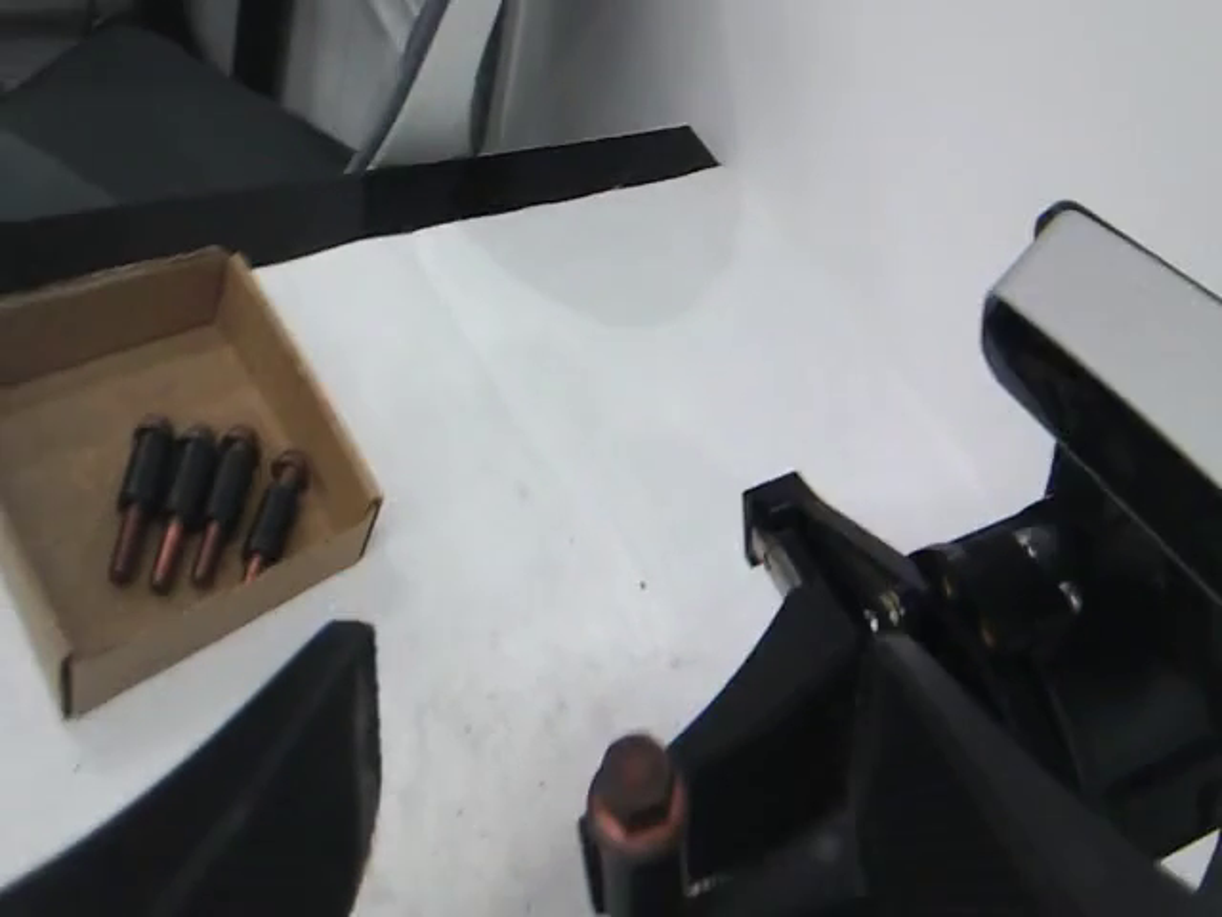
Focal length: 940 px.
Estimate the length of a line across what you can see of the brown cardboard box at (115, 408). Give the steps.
Actual size: about 17.2 cm
Opposite edges: (49, 289), (236, 627)
Size in pixels = sqrt((236 - 49)^2 + (627 - 289)^2) = 386 px
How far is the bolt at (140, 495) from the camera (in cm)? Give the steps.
Actual size: about 7.7 cm
Opposite edges: (119, 584), (160, 417)
Size in pixels = sqrt((160 - 119)^2 + (584 - 417)^2) = 172 px
Distance = focal length * actual size / size in pixels = 940 * 7.7 / 172 = 42.1 cm
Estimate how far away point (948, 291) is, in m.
0.638
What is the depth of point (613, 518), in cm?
51.2
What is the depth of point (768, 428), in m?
0.606
